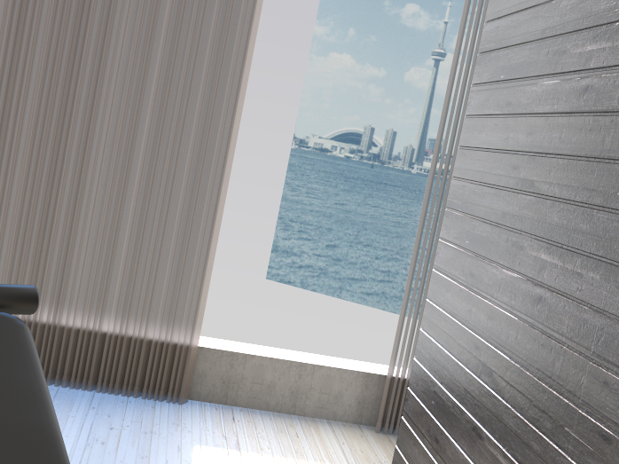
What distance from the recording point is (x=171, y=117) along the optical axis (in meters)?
3.48

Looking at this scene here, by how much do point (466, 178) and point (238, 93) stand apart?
110 cm

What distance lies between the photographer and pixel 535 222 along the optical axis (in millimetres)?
2437

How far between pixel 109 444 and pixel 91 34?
1.71 metres

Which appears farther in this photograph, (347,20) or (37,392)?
(347,20)

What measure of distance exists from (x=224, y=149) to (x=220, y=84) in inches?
11.4

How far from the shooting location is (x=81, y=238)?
3.46 metres

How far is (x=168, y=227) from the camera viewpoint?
352 centimetres

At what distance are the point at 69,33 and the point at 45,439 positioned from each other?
2.07 m

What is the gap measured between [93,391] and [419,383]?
4.85 feet

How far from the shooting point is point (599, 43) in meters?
2.23

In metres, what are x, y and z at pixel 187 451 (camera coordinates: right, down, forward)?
(-0.49, 0.87, 3.15)

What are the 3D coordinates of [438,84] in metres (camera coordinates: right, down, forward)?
(5.31, -6.07, 32.42)

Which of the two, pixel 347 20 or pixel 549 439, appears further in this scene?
pixel 347 20

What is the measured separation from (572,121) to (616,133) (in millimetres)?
251

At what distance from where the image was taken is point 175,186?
3.50 meters

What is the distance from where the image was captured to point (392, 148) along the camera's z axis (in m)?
33.2

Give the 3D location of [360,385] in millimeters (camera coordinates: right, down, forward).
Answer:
(245, 740, 3850)

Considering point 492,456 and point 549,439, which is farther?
point 492,456

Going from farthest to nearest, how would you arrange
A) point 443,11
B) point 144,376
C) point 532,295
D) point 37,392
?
point 443,11
point 144,376
point 532,295
point 37,392

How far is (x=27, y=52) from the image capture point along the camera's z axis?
10.9 ft

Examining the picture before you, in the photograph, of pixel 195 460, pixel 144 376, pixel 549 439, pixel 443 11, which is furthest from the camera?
pixel 443 11

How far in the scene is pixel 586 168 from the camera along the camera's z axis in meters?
2.19
